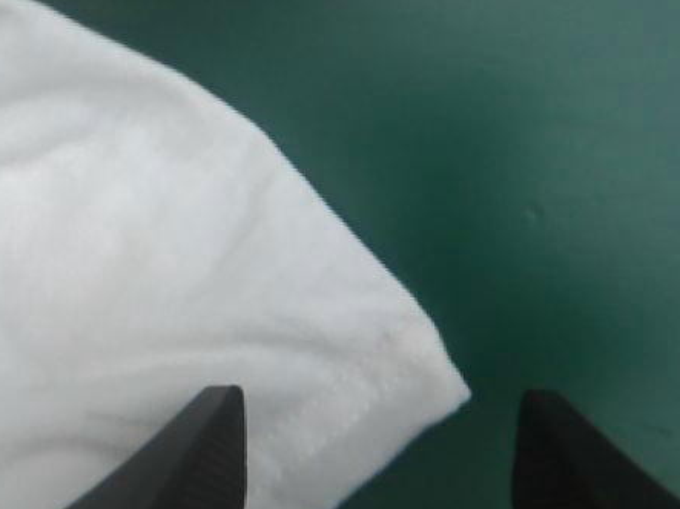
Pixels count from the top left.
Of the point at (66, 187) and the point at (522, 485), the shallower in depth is the point at (522, 485).
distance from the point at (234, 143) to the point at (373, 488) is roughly 72 mm
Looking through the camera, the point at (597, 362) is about 141 mm away.
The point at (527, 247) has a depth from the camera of 139 mm.
